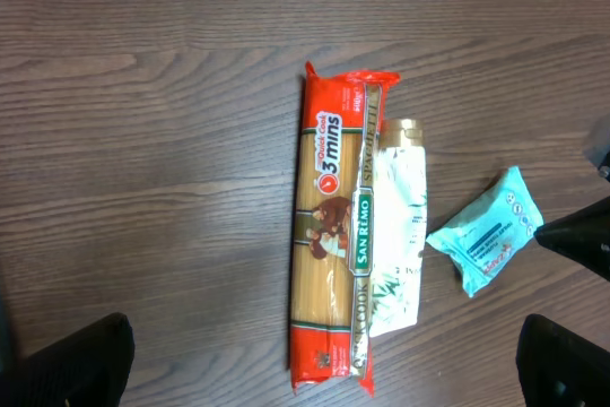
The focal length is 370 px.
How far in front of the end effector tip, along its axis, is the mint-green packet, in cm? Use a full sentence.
The remaining forward travel before the fingers are even with the mint-green packet is 26.7 centimeters.
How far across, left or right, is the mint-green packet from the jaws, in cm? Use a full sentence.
Centering the tool tip on the mint-green packet calls for a sideways translation of 18.2 centimeters to the right.
